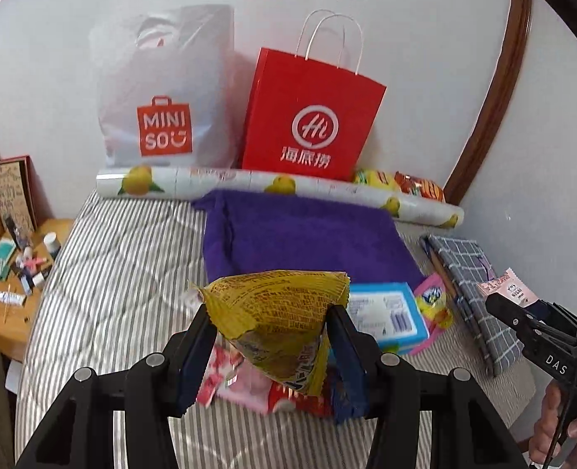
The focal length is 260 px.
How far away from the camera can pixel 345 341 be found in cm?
8.4

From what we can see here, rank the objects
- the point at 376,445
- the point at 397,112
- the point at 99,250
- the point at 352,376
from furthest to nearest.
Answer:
the point at 397,112 → the point at 99,250 → the point at 352,376 → the point at 376,445

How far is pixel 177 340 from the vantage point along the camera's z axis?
0.079m

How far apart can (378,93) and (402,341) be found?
405mm

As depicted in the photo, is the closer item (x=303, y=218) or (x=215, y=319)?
(x=215, y=319)

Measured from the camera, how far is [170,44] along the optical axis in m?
0.246

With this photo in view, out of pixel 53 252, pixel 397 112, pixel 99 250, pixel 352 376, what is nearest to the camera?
pixel 352 376

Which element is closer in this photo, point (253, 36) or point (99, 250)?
point (99, 250)

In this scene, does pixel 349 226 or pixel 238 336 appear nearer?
pixel 238 336

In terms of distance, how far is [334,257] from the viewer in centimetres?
41.7

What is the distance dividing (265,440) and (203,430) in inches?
2.44

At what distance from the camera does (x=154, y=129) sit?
0.344 meters

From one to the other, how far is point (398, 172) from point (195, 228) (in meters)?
0.580

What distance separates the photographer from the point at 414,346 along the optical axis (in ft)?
0.938

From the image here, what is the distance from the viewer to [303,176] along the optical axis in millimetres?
458

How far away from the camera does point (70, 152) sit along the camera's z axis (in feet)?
1.382

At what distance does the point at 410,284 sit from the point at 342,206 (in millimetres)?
196

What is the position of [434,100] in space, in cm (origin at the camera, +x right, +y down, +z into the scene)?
(40.0, -36.2, 54.2)

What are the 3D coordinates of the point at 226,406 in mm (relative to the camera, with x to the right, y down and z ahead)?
(-60, 172, 211)

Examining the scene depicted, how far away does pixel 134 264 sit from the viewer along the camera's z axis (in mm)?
305

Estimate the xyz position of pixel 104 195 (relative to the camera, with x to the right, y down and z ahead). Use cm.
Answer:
(-31.9, -7.2, 36.1)

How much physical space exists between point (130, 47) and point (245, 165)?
0.980 ft

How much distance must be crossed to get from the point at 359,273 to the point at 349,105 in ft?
0.955
